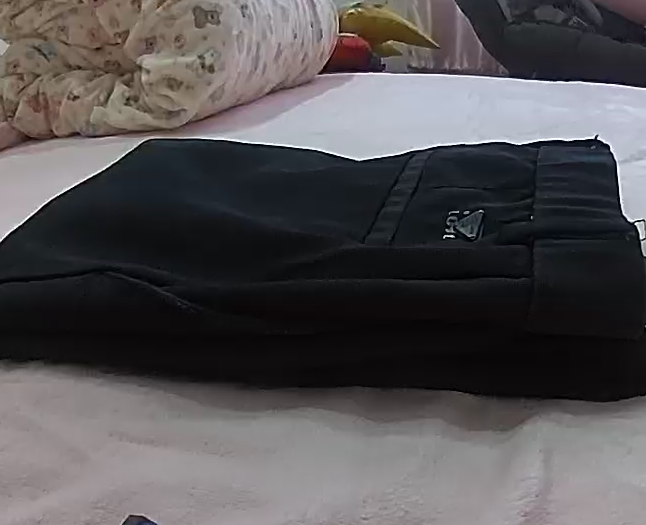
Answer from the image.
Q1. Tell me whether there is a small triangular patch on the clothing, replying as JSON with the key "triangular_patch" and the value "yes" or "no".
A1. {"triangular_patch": "yes"}

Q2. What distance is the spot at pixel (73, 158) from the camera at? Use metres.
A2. approx. 0.709 meters

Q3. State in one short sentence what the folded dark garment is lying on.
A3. The folded dark garment is lying on a pale pink sheet or blanket.

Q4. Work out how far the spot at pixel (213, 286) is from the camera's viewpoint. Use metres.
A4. approx. 0.225 meters

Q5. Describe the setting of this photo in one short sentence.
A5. The scene looks like the top of a bed with light pink bedding.

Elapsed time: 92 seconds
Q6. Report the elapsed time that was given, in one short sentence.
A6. The elapsed time is 92 seconds.

